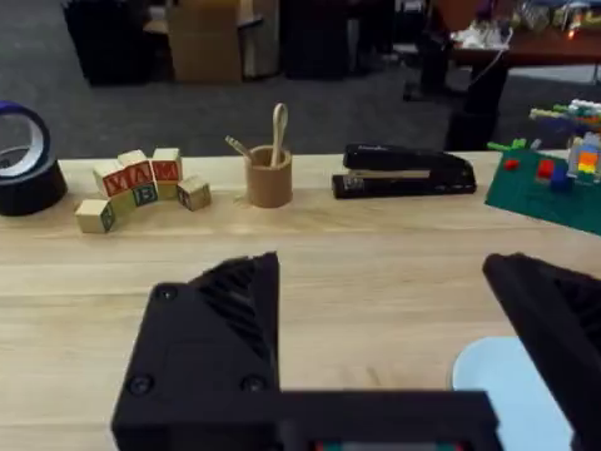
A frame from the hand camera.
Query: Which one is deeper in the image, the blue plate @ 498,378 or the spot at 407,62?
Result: The spot at 407,62
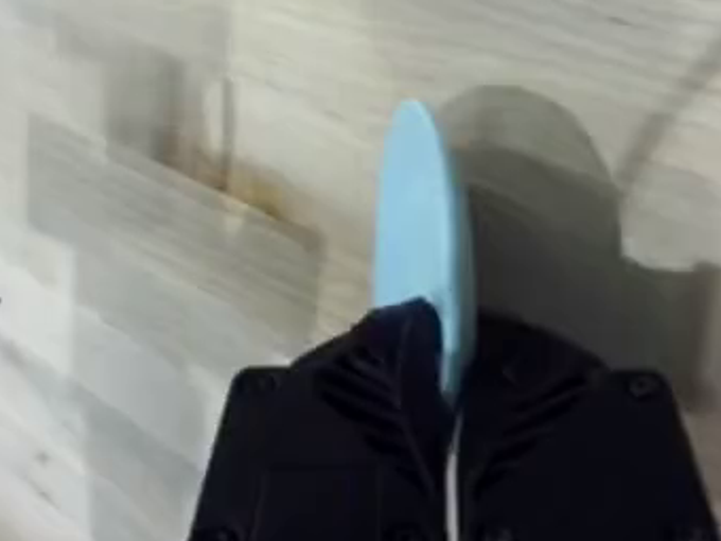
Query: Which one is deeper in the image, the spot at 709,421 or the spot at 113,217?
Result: The spot at 113,217
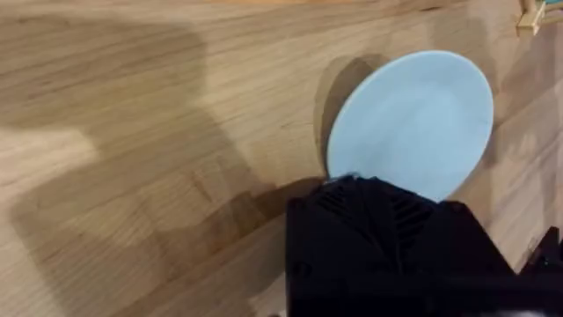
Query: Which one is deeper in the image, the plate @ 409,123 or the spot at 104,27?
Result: The plate @ 409,123
